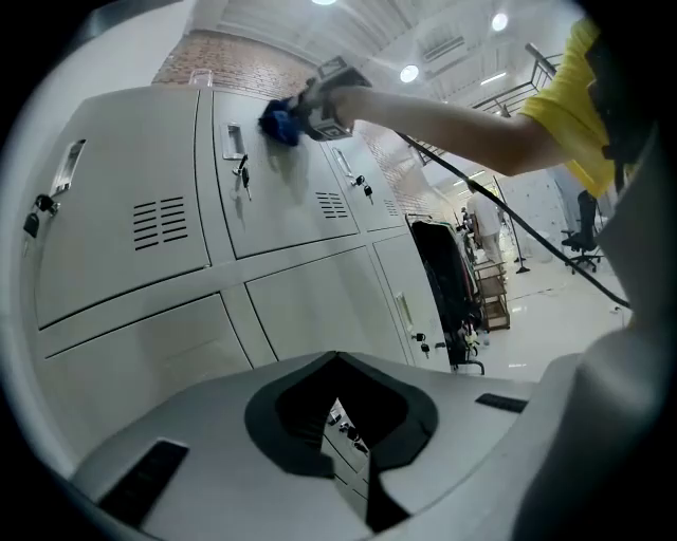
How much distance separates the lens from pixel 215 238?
165 mm

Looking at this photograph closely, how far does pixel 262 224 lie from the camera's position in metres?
0.211

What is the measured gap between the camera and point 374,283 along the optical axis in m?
0.343

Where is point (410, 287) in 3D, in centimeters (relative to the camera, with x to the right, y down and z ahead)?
(21.7, 5.4, 45.6)

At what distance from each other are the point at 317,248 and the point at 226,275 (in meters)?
0.145

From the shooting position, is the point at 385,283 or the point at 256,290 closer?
the point at 256,290

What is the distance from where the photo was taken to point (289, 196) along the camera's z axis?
0.829 ft

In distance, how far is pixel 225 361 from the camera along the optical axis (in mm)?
140

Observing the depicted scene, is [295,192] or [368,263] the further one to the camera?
[368,263]

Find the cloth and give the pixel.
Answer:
(281, 119)

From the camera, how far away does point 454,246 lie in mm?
1139

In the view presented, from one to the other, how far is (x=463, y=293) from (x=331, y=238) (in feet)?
4.452

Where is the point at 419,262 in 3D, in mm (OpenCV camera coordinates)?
(299, -28, 558)

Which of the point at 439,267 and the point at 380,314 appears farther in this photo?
the point at 439,267

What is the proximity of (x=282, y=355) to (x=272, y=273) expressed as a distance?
4.29 inches

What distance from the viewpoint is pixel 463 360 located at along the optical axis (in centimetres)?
111.8

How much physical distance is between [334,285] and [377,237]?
201 mm

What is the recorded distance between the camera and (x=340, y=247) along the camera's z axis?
300mm
